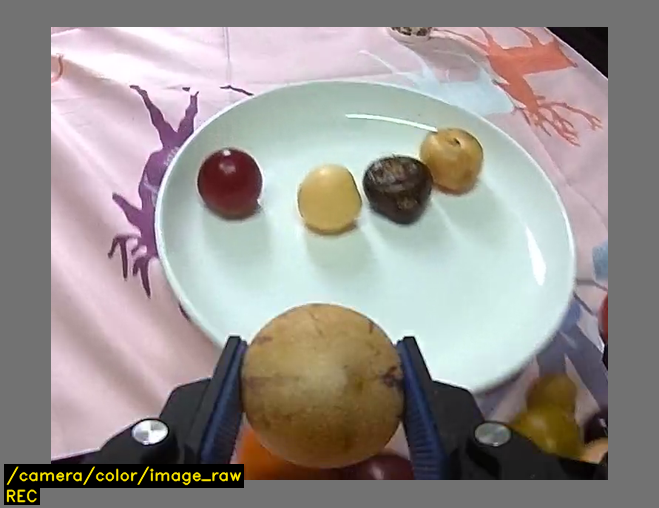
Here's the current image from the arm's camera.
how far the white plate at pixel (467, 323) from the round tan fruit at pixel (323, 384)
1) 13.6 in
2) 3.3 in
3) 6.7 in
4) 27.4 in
3

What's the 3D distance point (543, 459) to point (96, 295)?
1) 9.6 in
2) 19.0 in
1

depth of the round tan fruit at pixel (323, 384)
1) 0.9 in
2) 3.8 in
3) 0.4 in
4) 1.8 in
2

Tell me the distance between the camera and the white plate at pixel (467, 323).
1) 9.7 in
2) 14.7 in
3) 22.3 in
1

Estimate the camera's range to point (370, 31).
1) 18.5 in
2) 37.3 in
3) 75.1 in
1

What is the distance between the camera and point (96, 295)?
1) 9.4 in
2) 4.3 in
1

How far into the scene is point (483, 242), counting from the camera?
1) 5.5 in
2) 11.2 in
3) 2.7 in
2

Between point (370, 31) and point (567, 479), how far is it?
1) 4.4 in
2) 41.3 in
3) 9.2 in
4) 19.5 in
4

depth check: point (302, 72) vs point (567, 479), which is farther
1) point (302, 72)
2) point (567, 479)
1

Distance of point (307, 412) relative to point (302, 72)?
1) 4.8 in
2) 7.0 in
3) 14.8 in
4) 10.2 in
3

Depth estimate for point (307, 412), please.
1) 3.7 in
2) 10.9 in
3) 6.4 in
1

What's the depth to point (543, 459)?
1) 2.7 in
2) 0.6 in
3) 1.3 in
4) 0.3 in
1

